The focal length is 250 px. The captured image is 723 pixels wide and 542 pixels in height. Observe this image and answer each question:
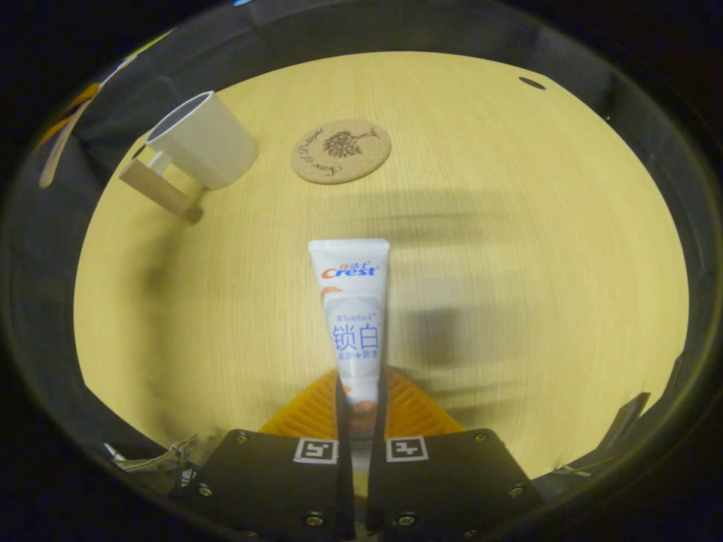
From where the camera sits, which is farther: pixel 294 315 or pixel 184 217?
pixel 184 217

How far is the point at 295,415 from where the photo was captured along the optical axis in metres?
0.09

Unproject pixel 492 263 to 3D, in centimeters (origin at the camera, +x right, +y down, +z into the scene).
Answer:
(9.3, -0.8, 15.9)

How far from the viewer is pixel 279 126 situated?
237mm

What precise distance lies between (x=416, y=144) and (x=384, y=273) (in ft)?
0.47

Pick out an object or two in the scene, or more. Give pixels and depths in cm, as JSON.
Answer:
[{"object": "pale wooden desktop", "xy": [519, 248], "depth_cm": 15.9}, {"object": "white toothpaste tube", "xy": [352, 316], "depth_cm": 13.8}]

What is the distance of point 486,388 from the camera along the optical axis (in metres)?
0.14

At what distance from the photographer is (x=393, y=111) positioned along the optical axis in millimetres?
215

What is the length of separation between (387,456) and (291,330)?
0.12 metres

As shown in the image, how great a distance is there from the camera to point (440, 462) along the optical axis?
0.06 metres

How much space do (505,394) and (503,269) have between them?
10.1 cm

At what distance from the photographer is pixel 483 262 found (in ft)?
0.53

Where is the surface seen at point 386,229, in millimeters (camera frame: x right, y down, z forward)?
(18, -34, 177)

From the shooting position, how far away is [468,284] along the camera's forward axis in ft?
0.52

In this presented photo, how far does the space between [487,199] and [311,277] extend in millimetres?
153

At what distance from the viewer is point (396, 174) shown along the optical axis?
19.0 centimetres

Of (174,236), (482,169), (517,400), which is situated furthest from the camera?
(174,236)
